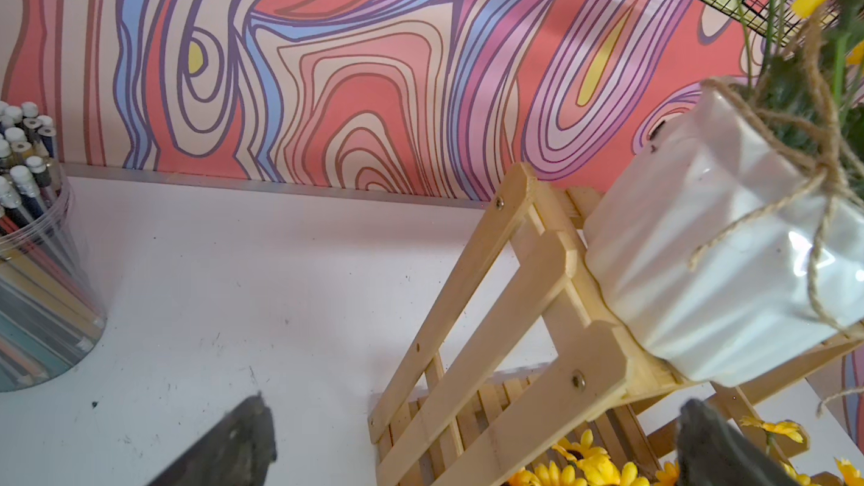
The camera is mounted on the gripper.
- range to the shelves at pixel [606, 355] from gripper tips: 6.2 centimetres
- Camera frame vertical offset sign from the tool axis for the sunflower pots at pixel [727, 259]: Up
- the sunflower pots at pixel [727, 259] lateral offset from jaws: 8.2 centimetres to the right
- the sunflower pots at pixel [727, 259] depth (from camera): 12.8 centimetres
